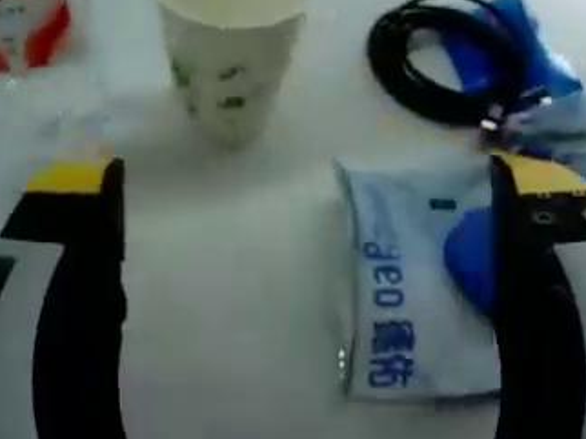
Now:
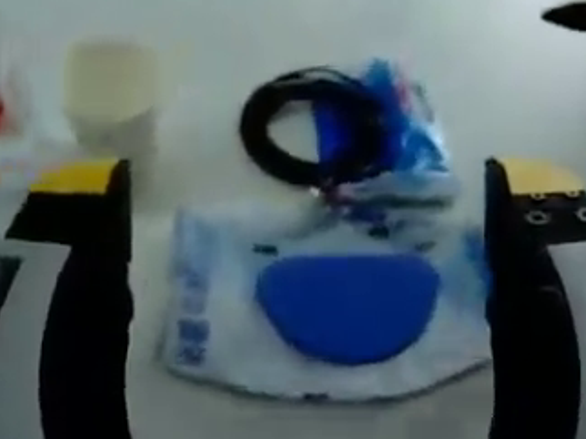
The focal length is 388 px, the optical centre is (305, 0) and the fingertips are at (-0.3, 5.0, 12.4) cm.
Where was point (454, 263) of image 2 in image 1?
out of view
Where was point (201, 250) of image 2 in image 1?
[379, 214]
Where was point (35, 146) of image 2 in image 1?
[101, 99]
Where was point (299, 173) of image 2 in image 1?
[453, 106]
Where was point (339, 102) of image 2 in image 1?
[472, 30]
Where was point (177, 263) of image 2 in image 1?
[353, 237]
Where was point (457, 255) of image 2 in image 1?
out of view
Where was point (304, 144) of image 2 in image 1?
[447, 74]
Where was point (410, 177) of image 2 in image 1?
[568, 105]
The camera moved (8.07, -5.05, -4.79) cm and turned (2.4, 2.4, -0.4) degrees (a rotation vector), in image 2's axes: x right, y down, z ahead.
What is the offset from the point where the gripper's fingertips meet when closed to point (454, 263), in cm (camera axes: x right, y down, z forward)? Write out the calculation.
Same point in image 1: out of view, so can't triangulate
Depth ≈ 19.6 cm
Right of the camera ≈ 9.7 cm
Down from the camera ≈ 17.1 cm
Offset = (right, down, depth) − fingertips = (9.7, 17.1, 19.6) − (-0.3, 5.0, 12.4) = (10.0, 12.1, 7.2) cm
Between the fingers? no
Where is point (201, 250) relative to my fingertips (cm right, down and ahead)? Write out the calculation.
Same point in image 1: (379, 214)
Lens distortion: too large to triangulate
Depth ≈ 18.0 cm
Right of the camera ≈ -5.9 cm
Down from the camera ≈ 14.1 cm
Offset = (right, down, depth) − fingertips = (-5.9, 14.1, 18.0) − (-0.3, 5.0, 12.4) = (-5.6, 9.1, 5.6) cm
Between the fingers? no
